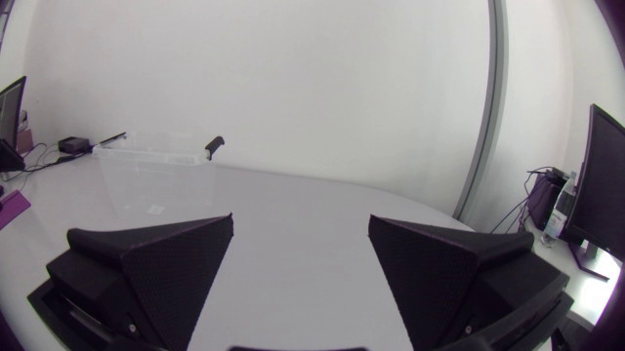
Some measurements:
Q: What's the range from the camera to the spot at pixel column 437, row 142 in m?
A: 0.750
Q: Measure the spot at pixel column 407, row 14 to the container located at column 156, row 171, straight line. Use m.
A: 0.883
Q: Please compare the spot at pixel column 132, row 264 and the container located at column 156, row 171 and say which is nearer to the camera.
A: spot at pixel column 132, row 264
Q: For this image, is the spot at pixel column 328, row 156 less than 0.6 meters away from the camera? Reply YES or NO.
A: NO
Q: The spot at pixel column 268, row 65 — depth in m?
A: 0.684
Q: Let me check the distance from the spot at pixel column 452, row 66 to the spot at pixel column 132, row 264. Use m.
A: 0.951
